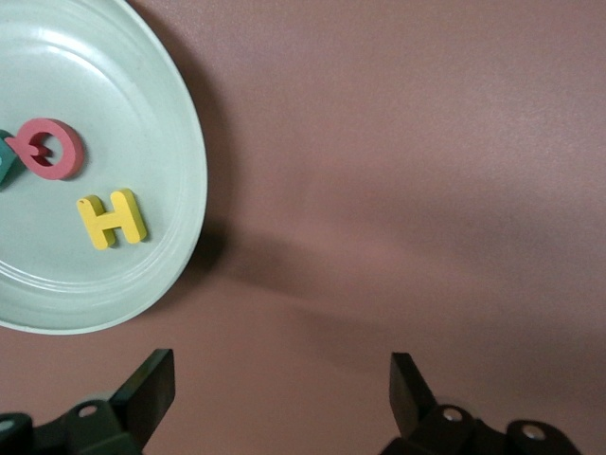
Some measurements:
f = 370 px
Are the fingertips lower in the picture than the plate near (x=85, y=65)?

yes

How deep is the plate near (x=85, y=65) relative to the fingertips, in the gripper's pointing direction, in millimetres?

about 39 millimetres

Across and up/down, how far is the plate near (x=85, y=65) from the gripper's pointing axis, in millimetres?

105 millimetres left and 146 millimetres up

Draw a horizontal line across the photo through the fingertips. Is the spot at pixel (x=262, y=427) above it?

no

